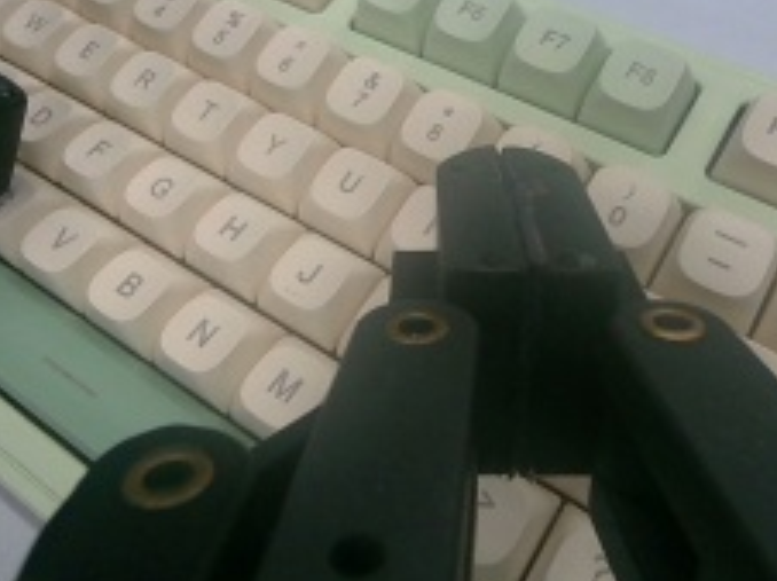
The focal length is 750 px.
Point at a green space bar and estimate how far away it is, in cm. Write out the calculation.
Location: (70, 376)
Edge pixels: (16, 399), (75, 315)
Span in the image = √((75 - 16)² + (399 - 315)²) = 103 px
Physical span ≈ 1.7 cm
Depth = focal length · physical span / span in the image = 750 · 1.7 / 103 = 12.4 cm
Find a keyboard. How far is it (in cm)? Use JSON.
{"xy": [256, 56], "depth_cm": 16.3}
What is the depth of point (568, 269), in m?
0.066
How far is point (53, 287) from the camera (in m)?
0.142
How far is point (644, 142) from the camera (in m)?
0.145
